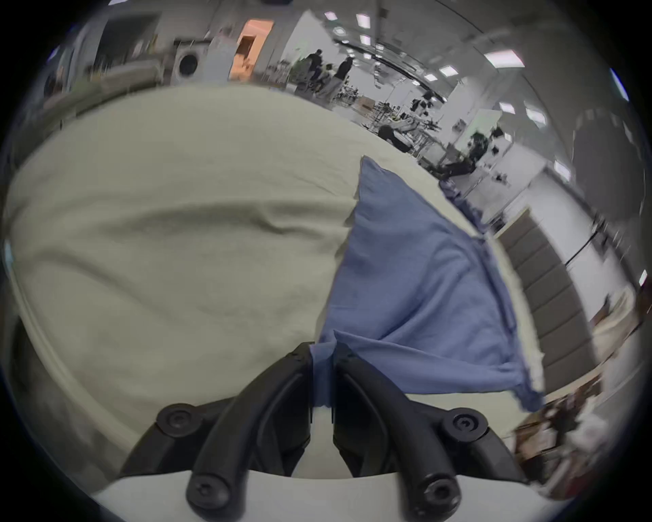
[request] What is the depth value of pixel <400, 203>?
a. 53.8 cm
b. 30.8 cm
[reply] b
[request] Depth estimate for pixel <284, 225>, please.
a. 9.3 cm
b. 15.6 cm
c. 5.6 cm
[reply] b
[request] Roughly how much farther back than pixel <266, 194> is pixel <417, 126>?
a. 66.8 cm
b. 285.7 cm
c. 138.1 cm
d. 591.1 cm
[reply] b
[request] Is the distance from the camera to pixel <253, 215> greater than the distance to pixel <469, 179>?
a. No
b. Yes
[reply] a
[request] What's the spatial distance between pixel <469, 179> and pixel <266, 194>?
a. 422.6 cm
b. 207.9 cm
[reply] a
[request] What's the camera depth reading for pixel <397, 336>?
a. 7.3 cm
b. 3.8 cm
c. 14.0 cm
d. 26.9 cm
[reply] c
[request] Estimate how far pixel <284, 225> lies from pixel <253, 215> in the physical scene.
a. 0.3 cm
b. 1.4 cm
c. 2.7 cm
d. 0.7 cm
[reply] c
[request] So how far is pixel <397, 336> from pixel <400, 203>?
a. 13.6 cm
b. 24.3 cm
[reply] b
